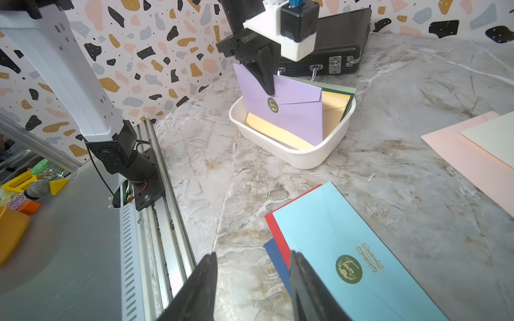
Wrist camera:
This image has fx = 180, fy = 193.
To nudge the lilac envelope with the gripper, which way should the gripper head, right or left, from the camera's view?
right
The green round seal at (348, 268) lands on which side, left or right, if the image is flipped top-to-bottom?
right
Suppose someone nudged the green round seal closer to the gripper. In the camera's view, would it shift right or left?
left
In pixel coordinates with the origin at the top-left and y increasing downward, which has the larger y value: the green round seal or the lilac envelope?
the green round seal
